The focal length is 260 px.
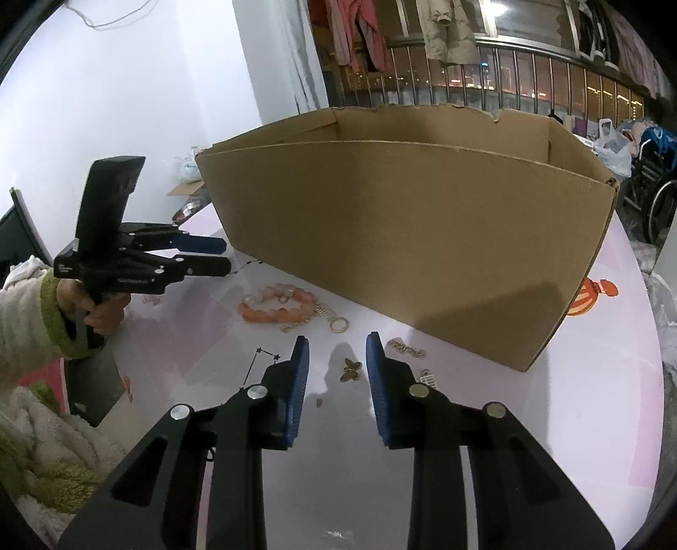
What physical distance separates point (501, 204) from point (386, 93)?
2.507 metres

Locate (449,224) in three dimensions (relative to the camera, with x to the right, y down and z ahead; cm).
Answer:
(4.5, -2.2, 9.3)

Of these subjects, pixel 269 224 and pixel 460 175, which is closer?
pixel 460 175

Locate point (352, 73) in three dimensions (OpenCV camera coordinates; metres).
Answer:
(0.159, -1.930, 1.865)

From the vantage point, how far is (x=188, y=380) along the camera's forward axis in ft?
0.516

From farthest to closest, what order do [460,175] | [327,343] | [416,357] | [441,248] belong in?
[327,343], [416,357], [441,248], [460,175]

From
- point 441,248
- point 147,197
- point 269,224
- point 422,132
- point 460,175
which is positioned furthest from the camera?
point 147,197

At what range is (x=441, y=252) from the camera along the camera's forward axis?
0.105m

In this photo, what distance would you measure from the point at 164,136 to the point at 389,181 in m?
1.694

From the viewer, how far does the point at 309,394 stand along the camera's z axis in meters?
0.139

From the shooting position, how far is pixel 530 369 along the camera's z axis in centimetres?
11.5

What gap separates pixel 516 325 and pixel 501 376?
0.131 ft

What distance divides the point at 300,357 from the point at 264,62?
1.467 m

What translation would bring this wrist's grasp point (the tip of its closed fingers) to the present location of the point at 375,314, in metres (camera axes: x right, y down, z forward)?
(0.026, -0.013, 0.044)

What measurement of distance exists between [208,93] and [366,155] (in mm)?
1660

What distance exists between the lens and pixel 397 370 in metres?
0.092

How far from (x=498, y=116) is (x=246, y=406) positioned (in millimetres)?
313

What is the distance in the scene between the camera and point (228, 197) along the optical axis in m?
0.206

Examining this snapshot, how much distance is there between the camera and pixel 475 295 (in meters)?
0.107

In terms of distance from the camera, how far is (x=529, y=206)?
0.216 ft

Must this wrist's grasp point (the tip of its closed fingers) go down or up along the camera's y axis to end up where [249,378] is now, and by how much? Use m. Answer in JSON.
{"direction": "down", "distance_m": 0.027}

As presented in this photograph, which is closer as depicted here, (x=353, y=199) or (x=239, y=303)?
(x=353, y=199)

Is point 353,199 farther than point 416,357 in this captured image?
No

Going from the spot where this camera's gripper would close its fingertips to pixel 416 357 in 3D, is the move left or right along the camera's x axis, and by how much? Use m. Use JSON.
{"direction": "right", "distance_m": 0.047}

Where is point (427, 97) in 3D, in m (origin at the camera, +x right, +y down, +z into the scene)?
(0.800, -1.576, 1.740)

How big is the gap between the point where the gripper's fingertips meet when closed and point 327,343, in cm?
3.5

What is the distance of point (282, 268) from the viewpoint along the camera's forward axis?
0.226 m
